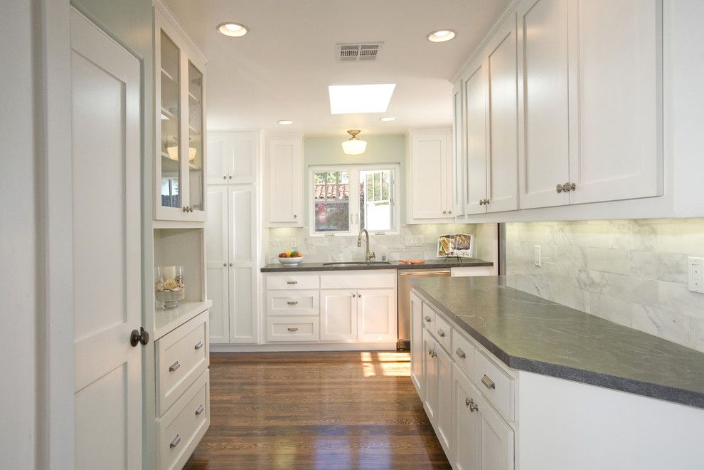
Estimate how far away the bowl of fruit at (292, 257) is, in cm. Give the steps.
Opposite edges: (278, 258), (303, 256)
Real size: about 28.2 cm
Size in the image = sqrt((303 - 278)^2 + (258 - 256)^2) = 25 px
Focal length: about 400 px
Distance from the camera = focal length * real size / size in the image = 400 * 28.2 / 25 = 451.2 cm
